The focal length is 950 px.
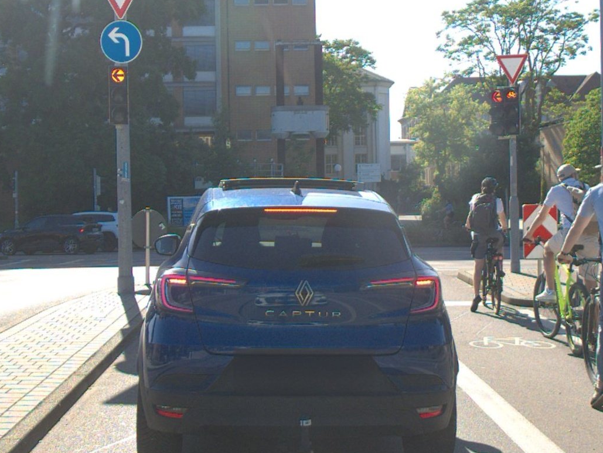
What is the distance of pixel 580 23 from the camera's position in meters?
67.9

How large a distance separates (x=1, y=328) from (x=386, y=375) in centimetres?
704

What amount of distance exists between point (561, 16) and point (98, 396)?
2646 inches

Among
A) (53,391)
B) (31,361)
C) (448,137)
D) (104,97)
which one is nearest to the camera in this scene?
(53,391)

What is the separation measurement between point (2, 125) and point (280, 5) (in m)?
35.5

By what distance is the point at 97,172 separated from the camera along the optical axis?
5223 cm

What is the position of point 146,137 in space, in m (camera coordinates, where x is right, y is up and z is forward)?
(-8.69, 4.74, 52.89)

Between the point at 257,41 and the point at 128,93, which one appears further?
the point at 257,41

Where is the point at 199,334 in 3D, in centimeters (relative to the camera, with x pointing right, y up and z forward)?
(-52, -52, 483)

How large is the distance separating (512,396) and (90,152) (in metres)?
45.8

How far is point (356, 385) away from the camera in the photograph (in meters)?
4.84

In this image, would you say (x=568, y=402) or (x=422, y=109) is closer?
(x=568, y=402)

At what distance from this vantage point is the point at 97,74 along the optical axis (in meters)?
51.5

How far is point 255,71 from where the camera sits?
260 ft

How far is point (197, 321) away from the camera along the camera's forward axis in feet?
16.0

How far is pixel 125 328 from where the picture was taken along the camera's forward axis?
33.3ft

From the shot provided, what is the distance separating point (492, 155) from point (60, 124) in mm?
24911

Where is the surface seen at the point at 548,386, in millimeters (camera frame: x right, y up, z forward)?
(2002, -1235, 7754)

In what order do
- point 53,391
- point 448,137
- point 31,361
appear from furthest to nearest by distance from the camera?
point 448,137 > point 31,361 > point 53,391

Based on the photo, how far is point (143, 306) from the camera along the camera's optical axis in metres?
12.0

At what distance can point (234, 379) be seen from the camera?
4.85 m

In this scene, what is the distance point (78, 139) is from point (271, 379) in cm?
4820

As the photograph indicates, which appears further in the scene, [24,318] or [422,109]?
[422,109]
